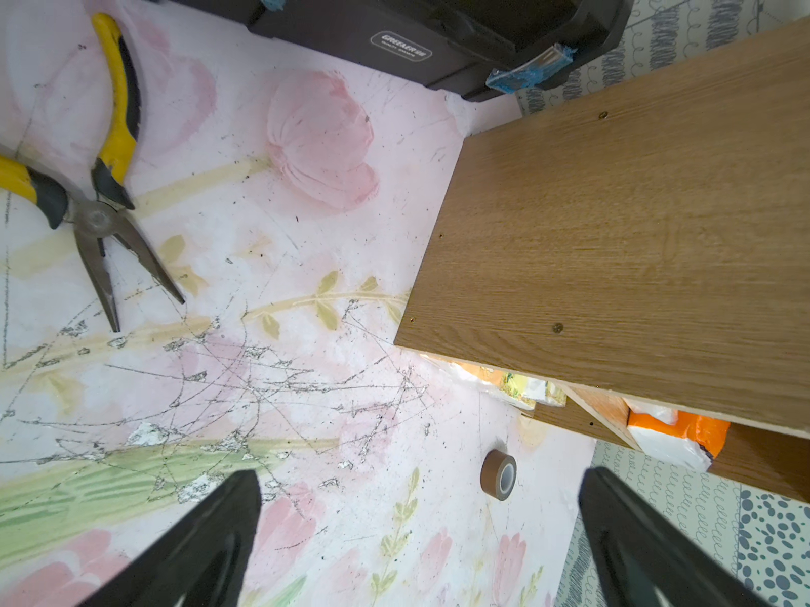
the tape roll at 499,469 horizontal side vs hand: right
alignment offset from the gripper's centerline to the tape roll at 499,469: right: 0.109 m, down: 0.322 m
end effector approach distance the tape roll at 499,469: 0.254 m
